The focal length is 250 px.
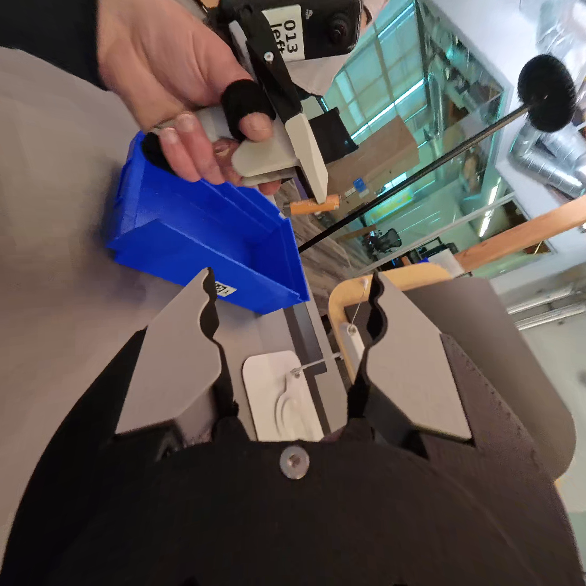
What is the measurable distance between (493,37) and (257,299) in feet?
12.949

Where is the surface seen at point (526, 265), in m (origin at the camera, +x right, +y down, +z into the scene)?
(2.983, -0.353, 3.143)

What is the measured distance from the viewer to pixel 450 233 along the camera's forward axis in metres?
4.938

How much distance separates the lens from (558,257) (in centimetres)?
297.4

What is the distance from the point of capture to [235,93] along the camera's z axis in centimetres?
15.7

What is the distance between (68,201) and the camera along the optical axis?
0.279 m

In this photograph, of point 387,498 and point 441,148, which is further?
point 441,148

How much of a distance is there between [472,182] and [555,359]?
3.112 m

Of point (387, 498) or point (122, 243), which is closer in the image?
point (387, 498)

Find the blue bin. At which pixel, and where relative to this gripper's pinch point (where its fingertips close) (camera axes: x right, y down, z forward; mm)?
(202, 228), offset (-164, -102, 294)

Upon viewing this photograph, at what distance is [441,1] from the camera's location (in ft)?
9.410

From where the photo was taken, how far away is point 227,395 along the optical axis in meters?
0.078

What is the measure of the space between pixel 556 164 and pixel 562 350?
7.726 ft

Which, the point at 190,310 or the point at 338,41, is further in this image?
the point at 338,41

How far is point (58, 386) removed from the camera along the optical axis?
8.13 inches

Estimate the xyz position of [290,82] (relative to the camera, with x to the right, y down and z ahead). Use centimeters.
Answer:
(-0.1, -13.4, 15.7)

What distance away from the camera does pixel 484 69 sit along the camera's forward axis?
10.251ft

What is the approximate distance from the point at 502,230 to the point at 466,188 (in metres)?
0.978
